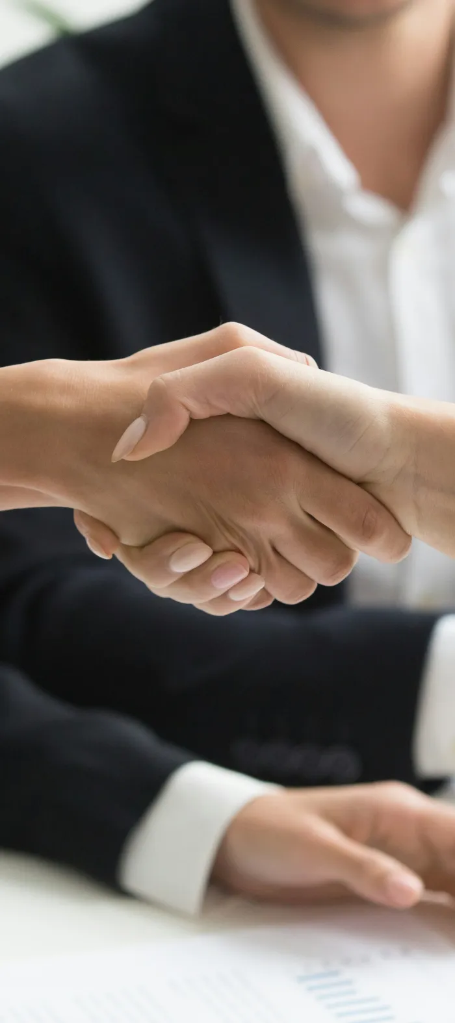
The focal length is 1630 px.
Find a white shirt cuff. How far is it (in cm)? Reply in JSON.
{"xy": [184, 834], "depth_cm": 80.5}
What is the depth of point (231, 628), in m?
1.00
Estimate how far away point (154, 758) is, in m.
0.84
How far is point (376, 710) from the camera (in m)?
0.95
